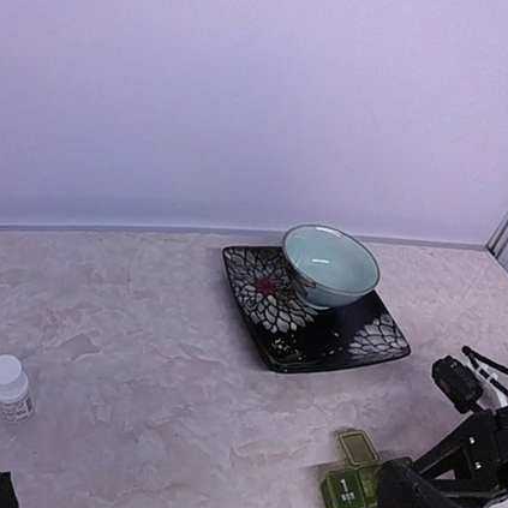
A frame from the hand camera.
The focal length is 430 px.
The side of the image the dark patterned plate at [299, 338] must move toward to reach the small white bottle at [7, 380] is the left.
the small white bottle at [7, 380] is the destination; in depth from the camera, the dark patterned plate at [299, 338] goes closer
